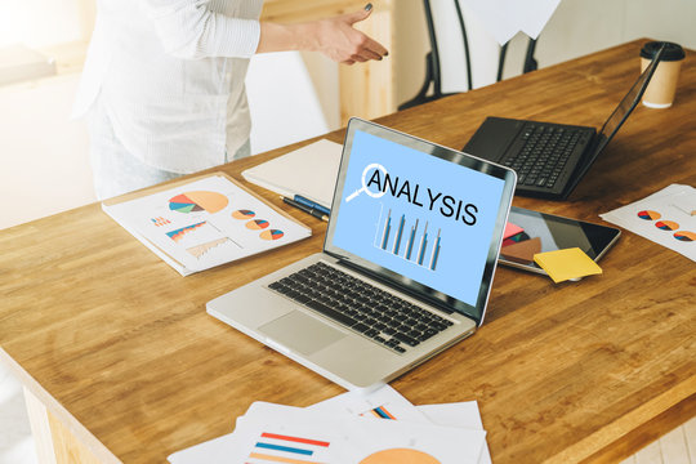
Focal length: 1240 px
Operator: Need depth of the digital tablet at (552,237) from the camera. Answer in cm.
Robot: 179.8 centimeters
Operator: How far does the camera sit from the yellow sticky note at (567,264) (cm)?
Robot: 171.3 centimeters
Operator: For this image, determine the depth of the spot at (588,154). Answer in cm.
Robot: 198.7 centimeters
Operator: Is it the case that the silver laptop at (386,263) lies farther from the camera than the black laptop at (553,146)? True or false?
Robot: false
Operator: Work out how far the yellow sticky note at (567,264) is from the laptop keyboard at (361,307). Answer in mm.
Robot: 305 millimeters
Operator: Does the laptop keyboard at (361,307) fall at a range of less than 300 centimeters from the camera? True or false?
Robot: true
